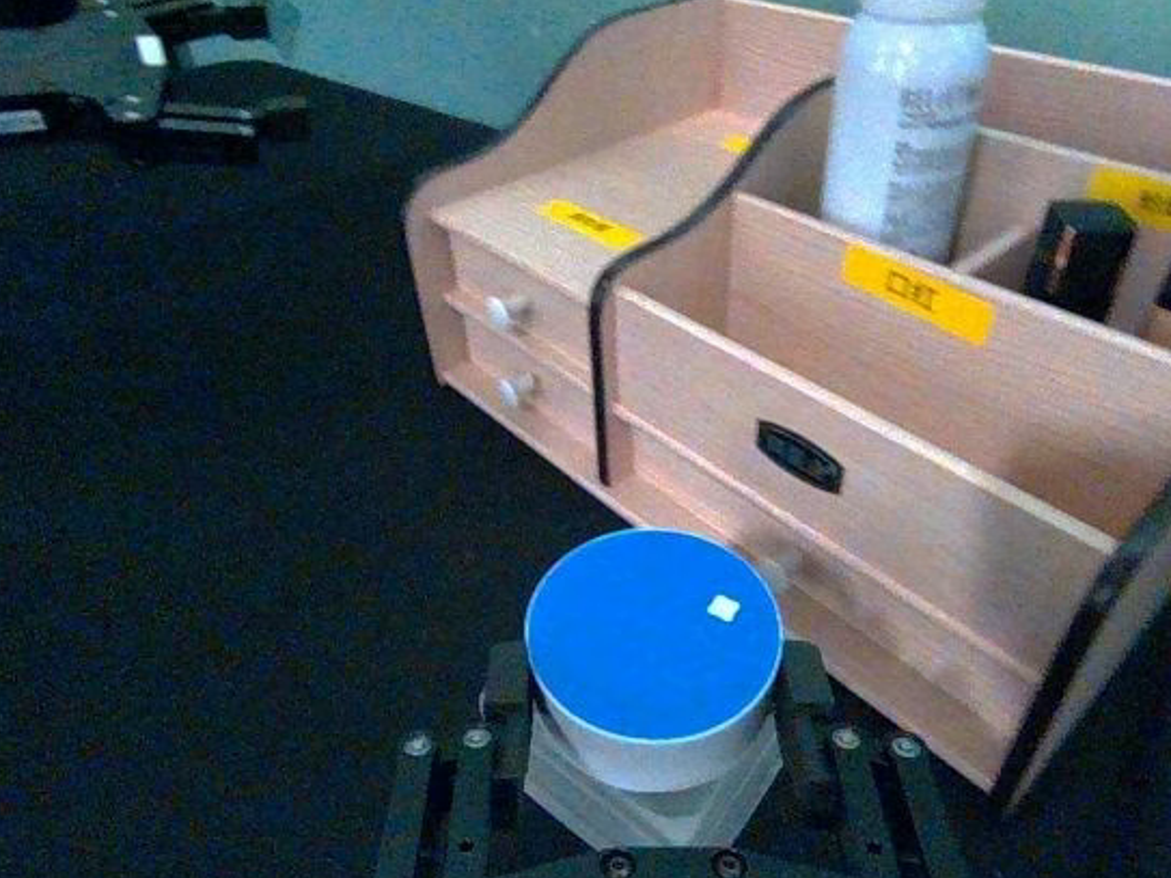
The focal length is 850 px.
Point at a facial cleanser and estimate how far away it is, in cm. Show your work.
Position in the image: (913, 83)
Opposite edges: (844, 57), (981, 85)
Apparent size = √((981 - 844)² + (85 - 57)²) = 140 px
True size ≈ 4.0 cm
Depth = focal length · true size / apparent size = 850 · 4.0 / 140 = 24.3 cm
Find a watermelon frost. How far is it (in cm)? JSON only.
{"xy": [648, 643], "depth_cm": 15.2}
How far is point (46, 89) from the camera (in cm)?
33.3
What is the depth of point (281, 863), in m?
0.223
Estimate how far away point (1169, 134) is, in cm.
28.2
